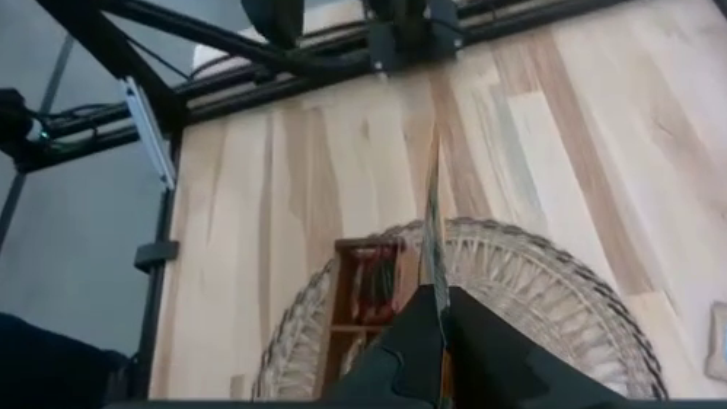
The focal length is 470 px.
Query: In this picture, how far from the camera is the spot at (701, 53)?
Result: 0.519 m.
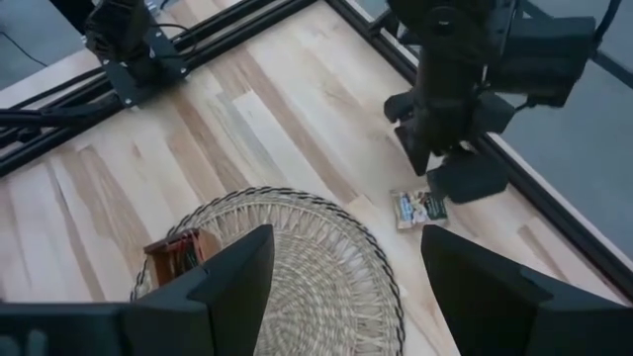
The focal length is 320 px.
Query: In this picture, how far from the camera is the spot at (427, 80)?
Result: 0.299 m.
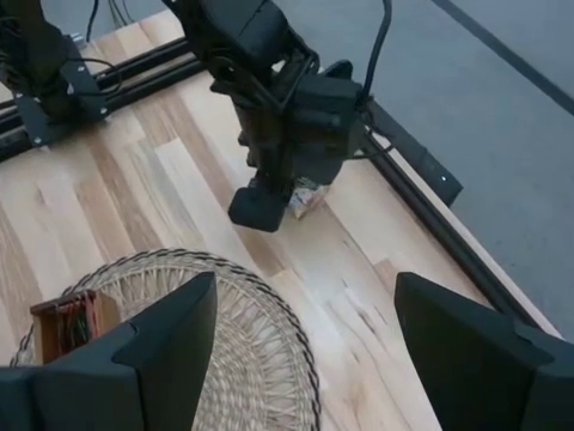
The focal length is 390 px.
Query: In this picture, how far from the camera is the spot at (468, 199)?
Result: 1.538 m.
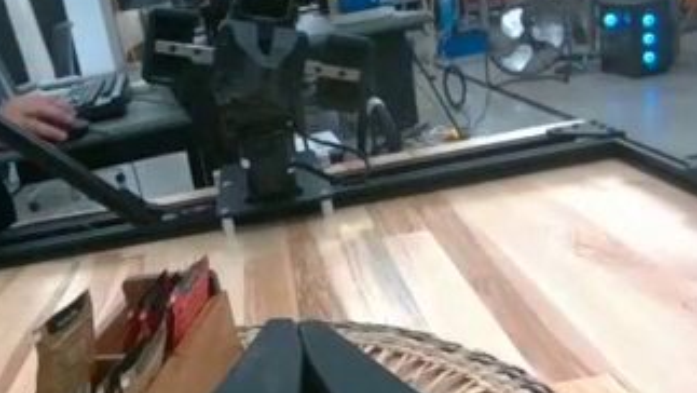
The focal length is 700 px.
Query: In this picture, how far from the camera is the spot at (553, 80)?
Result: 5.167 m.
